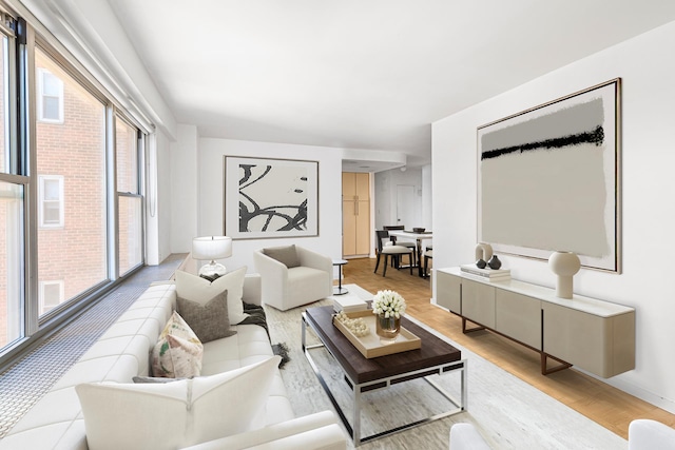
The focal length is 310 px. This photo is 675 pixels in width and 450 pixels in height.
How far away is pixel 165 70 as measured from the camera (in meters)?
2.60

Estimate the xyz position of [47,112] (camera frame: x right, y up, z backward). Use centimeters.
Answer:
(-156, 61, -167)

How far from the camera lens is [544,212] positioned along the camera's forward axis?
2.69 metres

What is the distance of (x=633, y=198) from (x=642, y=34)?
1083 mm

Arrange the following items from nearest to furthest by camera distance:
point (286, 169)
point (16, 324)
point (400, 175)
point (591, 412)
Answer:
point (16, 324) → point (591, 412) → point (286, 169) → point (400, 175)

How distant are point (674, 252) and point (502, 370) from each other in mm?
1356

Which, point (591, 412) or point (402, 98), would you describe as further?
point (402, 98)

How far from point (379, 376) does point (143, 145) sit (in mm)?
3310

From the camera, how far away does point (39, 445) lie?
738 millimetres

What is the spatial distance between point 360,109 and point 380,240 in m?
3.30

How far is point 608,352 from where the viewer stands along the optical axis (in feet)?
6.45

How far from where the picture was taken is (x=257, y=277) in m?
2.76

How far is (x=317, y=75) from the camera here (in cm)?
269

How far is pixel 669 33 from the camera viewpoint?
76.4 inches

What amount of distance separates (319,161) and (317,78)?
9.54ft

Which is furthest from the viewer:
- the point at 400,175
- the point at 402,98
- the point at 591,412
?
the point at 400,175

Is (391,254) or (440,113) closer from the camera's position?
(440,113)

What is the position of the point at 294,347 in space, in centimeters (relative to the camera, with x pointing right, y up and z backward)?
(-39, -111, -281)

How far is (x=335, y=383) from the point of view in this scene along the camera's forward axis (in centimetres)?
224

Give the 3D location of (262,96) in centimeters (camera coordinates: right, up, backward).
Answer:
(-78, 133, -321)

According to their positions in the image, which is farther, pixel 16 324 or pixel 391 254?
pixel 391 254

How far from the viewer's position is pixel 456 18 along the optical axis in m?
1.87

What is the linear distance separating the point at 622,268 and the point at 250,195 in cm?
467
